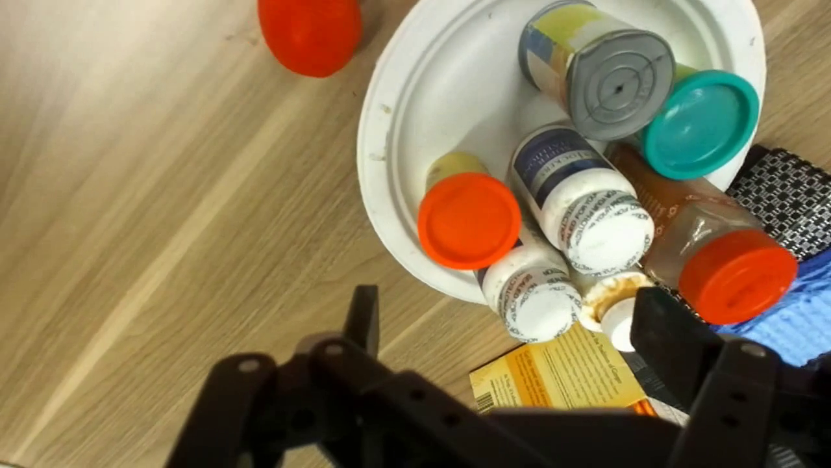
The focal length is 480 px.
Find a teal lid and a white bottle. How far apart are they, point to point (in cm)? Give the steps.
Teal lid: pixel (699, 132), depth ≈ 22.4 cm
White bottle: pixel (578, 194), depth ≈ 20.9 cm
Gap in the image plane ≈ 6.9 cm
Depth gap = 22.4 - 20.9 = 1.5 cm
Distance = √(gap in the image plane² + depth gap²) = √(6.9² + 1.5²) = 7.1 cm
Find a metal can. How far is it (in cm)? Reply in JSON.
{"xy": [595, 62], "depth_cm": 18.7}
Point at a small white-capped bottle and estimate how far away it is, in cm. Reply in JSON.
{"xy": [610, 291], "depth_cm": 22.8}
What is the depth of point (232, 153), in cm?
25.8
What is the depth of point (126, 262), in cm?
29.0
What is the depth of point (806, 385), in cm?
11.0
